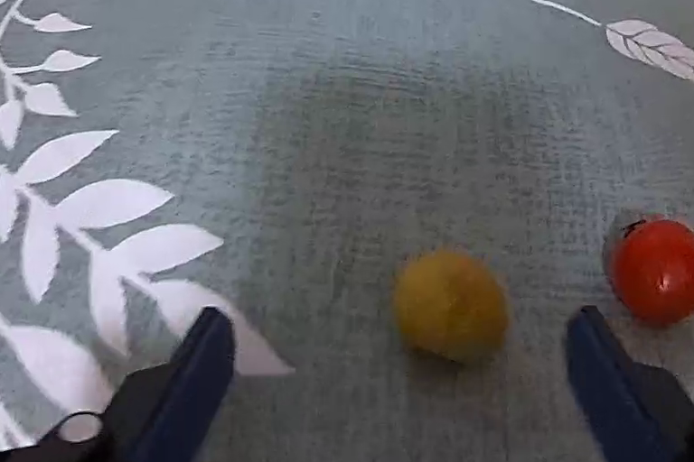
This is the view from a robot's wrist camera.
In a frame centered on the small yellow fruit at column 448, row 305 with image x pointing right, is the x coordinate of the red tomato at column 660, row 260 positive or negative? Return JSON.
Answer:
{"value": "positive"}
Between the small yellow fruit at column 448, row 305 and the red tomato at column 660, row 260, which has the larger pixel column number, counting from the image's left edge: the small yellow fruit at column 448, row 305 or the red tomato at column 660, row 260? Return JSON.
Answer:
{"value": "the red tomato"}
